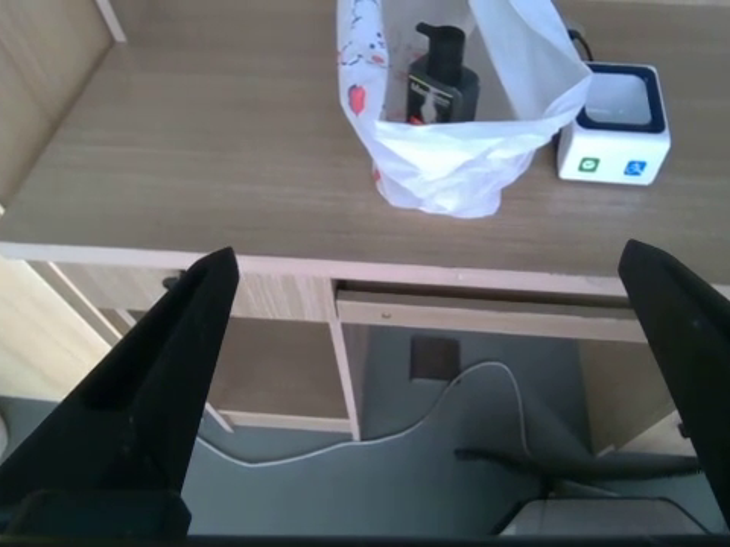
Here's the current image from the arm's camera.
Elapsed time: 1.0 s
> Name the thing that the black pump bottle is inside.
A white plastic bag
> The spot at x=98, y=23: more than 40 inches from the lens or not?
no
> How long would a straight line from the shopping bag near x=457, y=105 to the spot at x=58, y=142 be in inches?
17.0 inches
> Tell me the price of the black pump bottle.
I can't tell the bottle's price from the photo.
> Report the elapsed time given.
1.0 s
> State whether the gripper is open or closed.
The gripper is open.
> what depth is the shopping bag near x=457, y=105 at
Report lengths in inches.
17.1 inches
